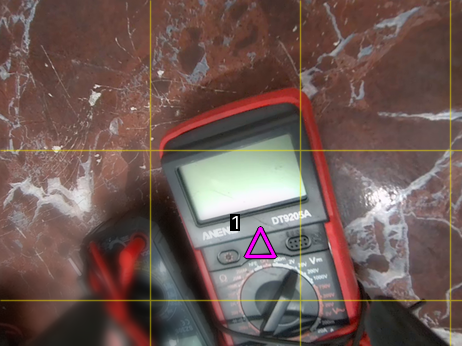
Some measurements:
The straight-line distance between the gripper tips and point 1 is 6 cm.
